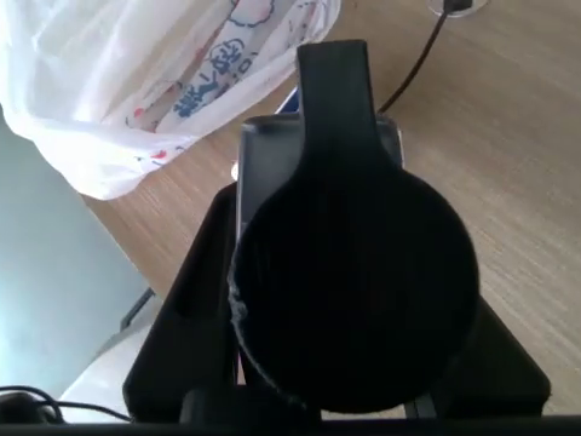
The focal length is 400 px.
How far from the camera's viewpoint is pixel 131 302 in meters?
1.202

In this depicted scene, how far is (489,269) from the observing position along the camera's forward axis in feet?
0.992

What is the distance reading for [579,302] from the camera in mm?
285

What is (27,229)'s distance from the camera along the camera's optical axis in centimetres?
136.1

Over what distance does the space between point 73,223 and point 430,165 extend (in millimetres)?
1321

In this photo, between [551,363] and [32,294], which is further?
[32,294]

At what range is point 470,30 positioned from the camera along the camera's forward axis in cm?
35.9

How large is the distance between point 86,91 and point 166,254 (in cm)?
18.9

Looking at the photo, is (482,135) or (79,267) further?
(79,267)

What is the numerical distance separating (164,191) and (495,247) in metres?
0.296

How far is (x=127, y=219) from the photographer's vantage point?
1.277 feet

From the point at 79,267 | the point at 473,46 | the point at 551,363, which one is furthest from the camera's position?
the point at 79,267

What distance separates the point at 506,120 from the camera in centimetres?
33.0

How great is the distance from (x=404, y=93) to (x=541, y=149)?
0.117 meters

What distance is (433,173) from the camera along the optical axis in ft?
1.087

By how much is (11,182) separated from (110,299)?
66.7 centimetres

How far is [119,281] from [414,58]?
44.95 inches

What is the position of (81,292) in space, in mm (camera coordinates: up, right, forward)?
(-242, -680, 1250)

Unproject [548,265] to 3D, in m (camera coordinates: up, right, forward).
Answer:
(-0.035, 0.186, 0.295)

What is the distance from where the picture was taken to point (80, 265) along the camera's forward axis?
50.21 inches

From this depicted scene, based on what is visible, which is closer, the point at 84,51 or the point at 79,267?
the point at 84,51

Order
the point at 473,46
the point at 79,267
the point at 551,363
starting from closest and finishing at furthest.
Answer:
1. the point at 551,363
2. the point at 473,46
3. the point at 79,267

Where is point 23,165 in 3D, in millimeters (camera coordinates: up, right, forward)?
(201, -1018, 1446)
